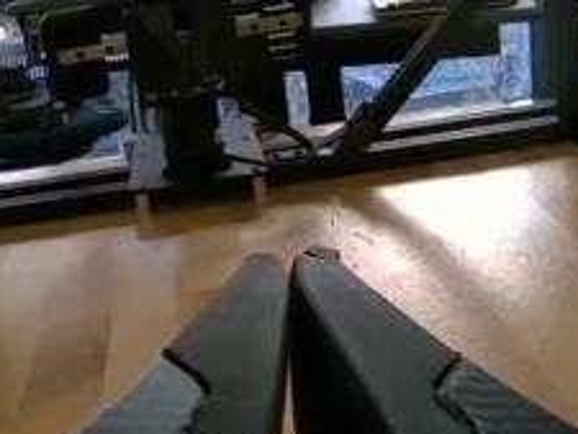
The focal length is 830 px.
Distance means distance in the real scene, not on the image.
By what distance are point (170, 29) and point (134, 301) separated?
7.73 inches

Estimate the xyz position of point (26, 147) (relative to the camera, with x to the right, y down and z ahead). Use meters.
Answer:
(-0.883, -0.233, 2.714)

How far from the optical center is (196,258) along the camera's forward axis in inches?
26.09

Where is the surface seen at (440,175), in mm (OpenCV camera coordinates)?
(137, -39, 779)

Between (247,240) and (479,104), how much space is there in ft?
1.183

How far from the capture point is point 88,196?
0.780 metres

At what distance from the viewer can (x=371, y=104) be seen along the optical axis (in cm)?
80.2

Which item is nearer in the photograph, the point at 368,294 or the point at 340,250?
the point at 368,294

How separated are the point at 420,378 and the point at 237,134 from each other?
775 mm

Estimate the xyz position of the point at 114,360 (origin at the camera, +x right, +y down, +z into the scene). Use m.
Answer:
(-0.111, 0.090, 0.526)

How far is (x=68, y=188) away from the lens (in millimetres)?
810

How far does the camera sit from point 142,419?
63mm

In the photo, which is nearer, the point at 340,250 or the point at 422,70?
the point at 340,250

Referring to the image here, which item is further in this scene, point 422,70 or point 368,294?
point 422,70

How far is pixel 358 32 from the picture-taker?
119.8 cm

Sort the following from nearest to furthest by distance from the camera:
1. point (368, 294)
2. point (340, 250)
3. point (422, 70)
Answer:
point (368, 294), point (340, 250), point (422, 70)

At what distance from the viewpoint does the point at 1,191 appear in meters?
0.812

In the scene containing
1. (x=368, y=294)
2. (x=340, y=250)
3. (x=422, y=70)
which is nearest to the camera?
(x=368, y=294)

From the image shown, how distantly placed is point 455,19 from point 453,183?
0.156 m

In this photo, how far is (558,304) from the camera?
1.782ft

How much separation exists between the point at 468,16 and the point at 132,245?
376 mm

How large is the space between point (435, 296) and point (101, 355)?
0.222 meters

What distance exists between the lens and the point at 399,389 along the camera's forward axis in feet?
0.227
